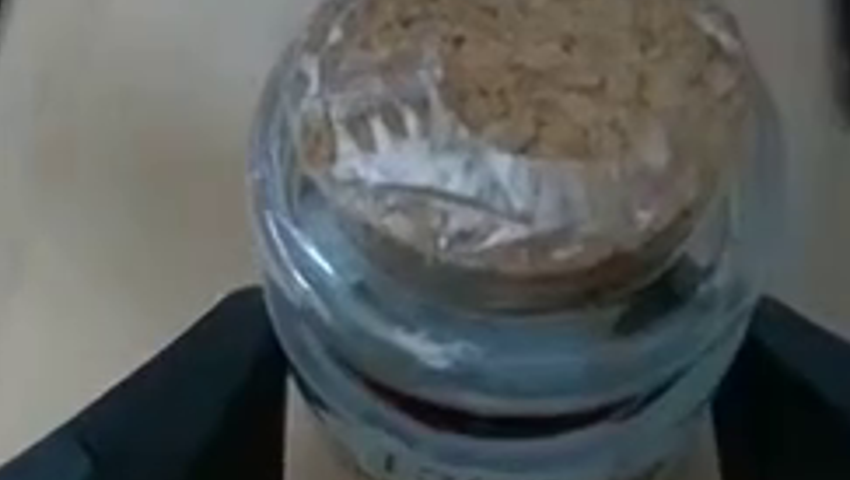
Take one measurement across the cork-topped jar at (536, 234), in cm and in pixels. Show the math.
Physical size ≈ 3.4 cm
Opposite edges: (260, 234), (760, 234)
Size in the image = 760 − 260 = 500 px
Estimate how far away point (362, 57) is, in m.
0.08
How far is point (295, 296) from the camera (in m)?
0.08
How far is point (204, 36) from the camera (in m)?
0.15
